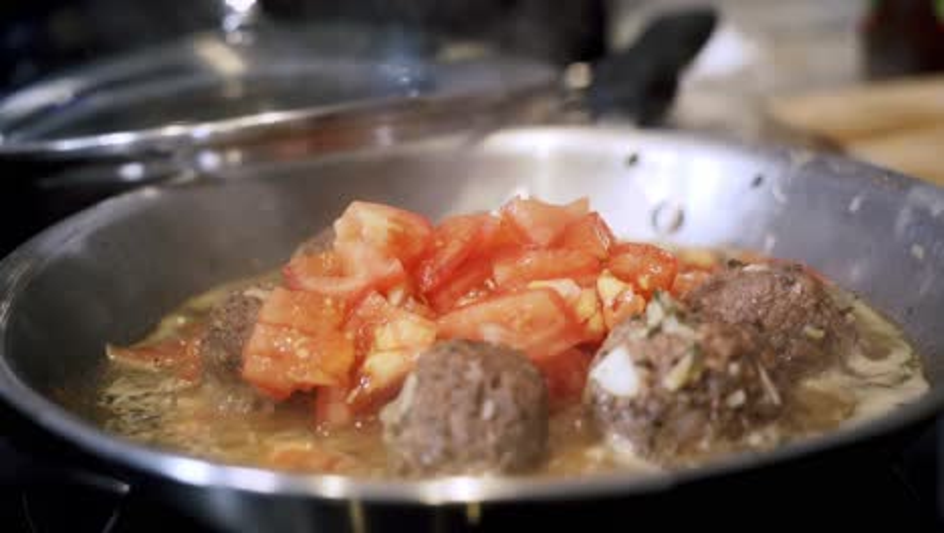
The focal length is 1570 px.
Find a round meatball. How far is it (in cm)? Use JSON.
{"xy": [682, 386], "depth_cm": 41.5}
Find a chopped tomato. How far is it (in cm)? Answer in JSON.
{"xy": [517, 322], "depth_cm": 45.9}
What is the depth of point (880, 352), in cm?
49.3
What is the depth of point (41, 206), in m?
0.596
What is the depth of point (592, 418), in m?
0.438
